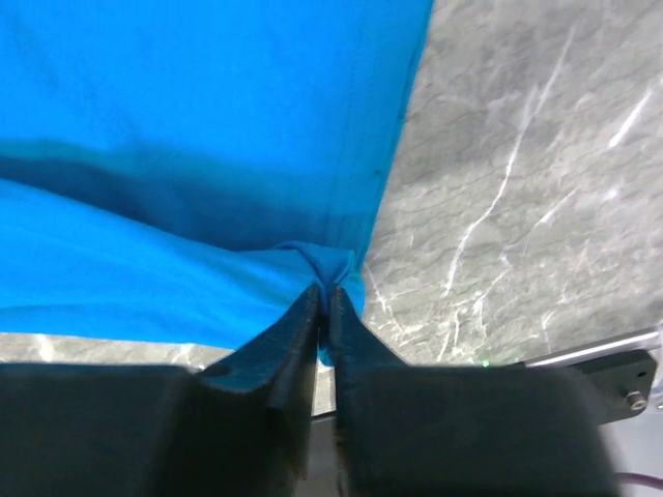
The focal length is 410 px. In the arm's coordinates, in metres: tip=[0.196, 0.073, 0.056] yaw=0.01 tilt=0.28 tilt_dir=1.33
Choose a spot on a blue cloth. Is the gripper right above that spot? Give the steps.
Blue cloth: at (197, 149)
Spot straight below the gripper: (321, 226)
Offset right in the image ≈ -0.050 m
Offset up in the image ≈ 0.039 m
Image right, in the arm's axes = (cos(yaw), sin(yaw)) = (cos(0.01), sin(0.01)) = (1.000, 0.010)
Image up, in the arm's axes = (-sin(yaw), cos(yaw)) = (-0.010, 1.000)
Move = offset right × image right + offset up × image up = -0.050 × (1.000, 0.010) + 0.039 × (-0.010, 1.000) = (-0.050, 0.038) m
Target = tip + move = (0.196, 0.073) + (-0.050, 0.038) = (0.146, 0.111) m
Distance to move = √((-0.050)² + 0.038²) = 0.063 m
Lined up (within 0.02 m)? 0.063 ≥ 0.02, so no
